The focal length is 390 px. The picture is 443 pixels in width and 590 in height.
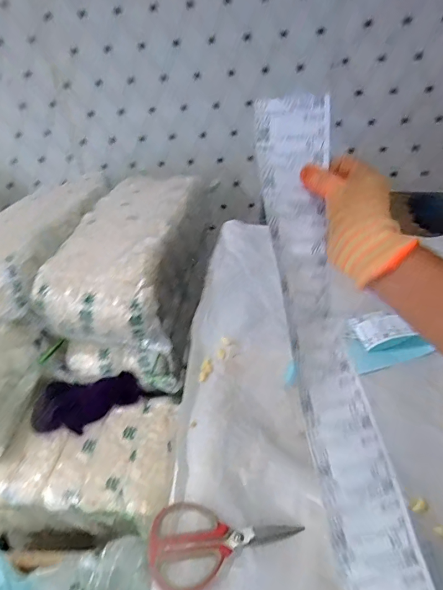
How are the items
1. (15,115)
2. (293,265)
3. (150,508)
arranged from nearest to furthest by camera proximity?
(293,265) → (150,508) → (15,115)

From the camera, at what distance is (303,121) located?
14.84 inches

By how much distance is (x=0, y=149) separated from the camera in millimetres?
1531

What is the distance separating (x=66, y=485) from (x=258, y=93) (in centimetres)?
131.5

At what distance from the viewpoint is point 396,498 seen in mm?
319

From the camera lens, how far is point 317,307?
14.59 inches

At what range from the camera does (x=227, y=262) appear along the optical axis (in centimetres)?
93.0

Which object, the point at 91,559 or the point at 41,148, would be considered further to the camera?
the point at 41,148

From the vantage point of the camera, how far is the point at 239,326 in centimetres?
79.2

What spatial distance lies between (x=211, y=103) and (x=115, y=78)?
342mm

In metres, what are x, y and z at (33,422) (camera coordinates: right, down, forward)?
(-0.446, 0.301, 0.922)

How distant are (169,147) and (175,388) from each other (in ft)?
3.199

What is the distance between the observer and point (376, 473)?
12.83 inches

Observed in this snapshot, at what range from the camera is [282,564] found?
1.548 feet

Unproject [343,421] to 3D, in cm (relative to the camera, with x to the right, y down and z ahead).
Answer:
(10.5, 10.9, 33.4)

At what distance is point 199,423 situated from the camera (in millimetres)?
624

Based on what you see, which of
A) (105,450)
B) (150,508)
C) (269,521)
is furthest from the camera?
(105,450)

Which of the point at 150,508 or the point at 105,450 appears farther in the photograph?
the point at 105,450

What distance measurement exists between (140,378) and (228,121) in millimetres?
995

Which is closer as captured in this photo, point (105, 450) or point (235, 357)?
point (235, 357)

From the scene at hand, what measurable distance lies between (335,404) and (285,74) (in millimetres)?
1308

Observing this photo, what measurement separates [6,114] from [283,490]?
1.573 m

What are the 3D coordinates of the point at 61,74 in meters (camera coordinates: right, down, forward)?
(-0.558, -0.766, 1.353)
